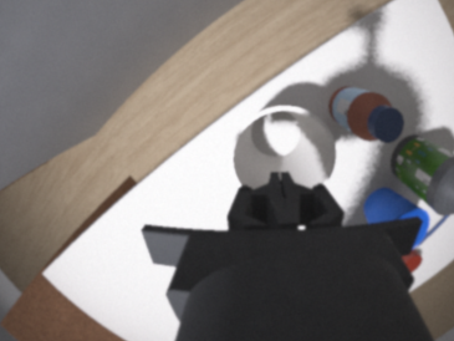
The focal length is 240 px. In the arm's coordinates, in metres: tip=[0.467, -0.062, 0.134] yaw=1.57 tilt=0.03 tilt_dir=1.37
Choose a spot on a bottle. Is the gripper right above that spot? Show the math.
Bottle: at (366, 115)
Where the gripper would land: (269, 134)
Error right in the picture ≈ 0.078 m
Error up in the picture ≈ 0.038 m
Picture right, in the arm's axes = (cos(yaw), sin(yaw)) = (cos(1.57), sin(1.57)) = (0.001, 1.000)
Picture up, in the arm's axes = (-sin(yaw), cos(yaw)) = (-1.000, 0.001)
Move = error right × picture right + error up × picture up = 0.078 × (0.001, 1.000) + 0.038 × (-1.000, 0.001) = (-0.038, 0.078) m
Goal = tip + move = (0.467, -0.062) + (-0.038, 0.078) = (0.429, 0.016) m
Length of the move = √((-0.038)² + 0.078²) = 0.087 m
Lined up (within 0.02 m)? 0.087 ≥ 0.02, so no
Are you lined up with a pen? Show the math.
Pen: at (433, 229)
Where the gripper would land: (269, 134)
Error right in the picture ≈ 0.303 m
Error up in the picture ≈ -0.184 m
Picture right, in the arm's axes = (cos(yaw), sin(yaw)) = (cos(1.57), sin(1.57)) = (0.001, 1.000)
Picture up, in the arm's axes = (-sin(yaw), cos(yaw)) = (-1.000, 0.001)
Move = error right × picture right + error up × picture up = 0.303 × (0.001, 1.000) + (-0.184) × (-1.000, 0.001) = (0.184, 0.303) m
Goal = tip + move = (0.467, -0.062) + (0.184, 0.303) = (0.651, 0.241) m
Length of the move = √(0.184² + 0.303²) = 0.354 m
Lined up (within 0.02 m)? 0.354 ≥ 0.02, so no
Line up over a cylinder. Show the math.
Cylinder: at (413, 260)
Where the gripper would land: (269, 134)
Error right in the picture ≈ 0.267 m
Error up in the picture ≈ -0.239 m
Picture right, in the arm's axes = (cos(yaw), sin(yaw)) = (cos(1.57), sin(1.57)) = (0.001, 1.000)
Picture up, in the arm's axes = (-sin(yaw), cos(yaw)) = (-1.000, 0.001)
Move = error right × picture right + error up × picture up = 0.267 × (0.001, 1.000) + (-0.239) × (-1.000, 0.001) = (0.239, 0.267) m
Goal = tip + move = (0.467, -0.062) + (0.239, 0.267) = (0.706, 0.205) m
Length of the move = √(0.239² + 0.267²) = 0.358 m
Lined up to begin with (within 0.02 m)? 0.358 ≥ 0.02, so no
